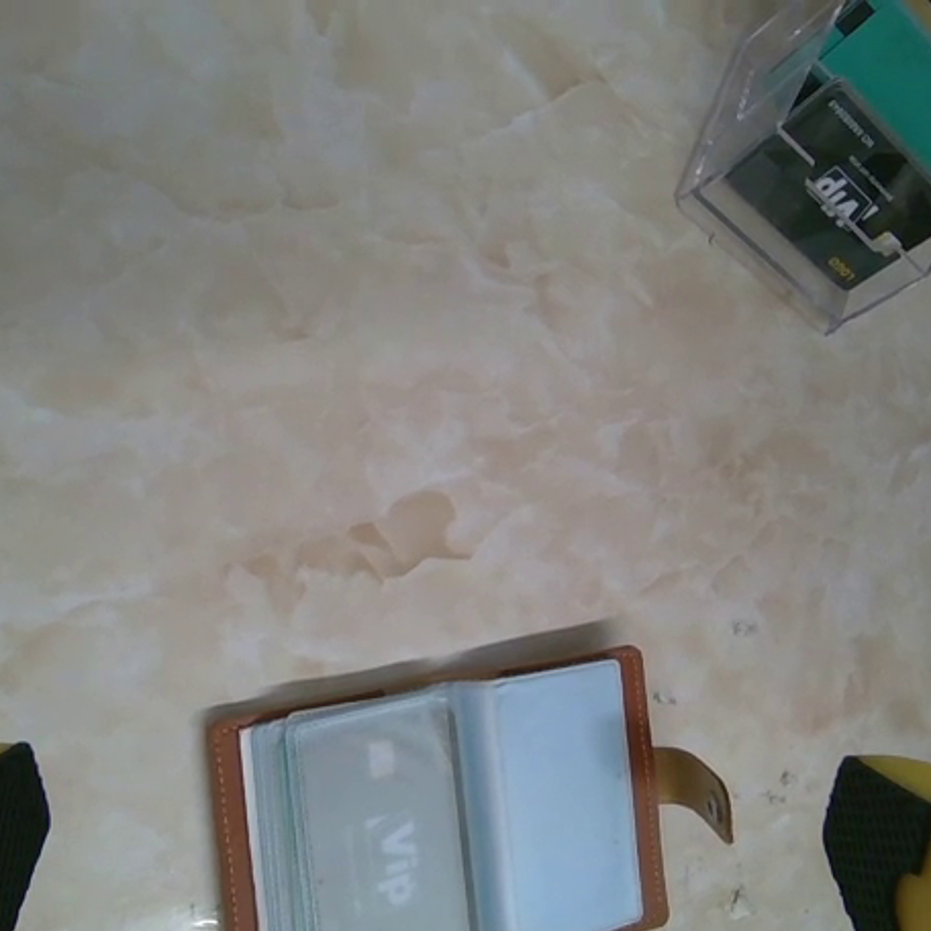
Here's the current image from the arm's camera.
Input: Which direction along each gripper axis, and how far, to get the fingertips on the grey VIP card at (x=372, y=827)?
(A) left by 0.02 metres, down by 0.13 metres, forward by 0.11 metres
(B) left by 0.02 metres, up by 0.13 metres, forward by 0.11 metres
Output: A
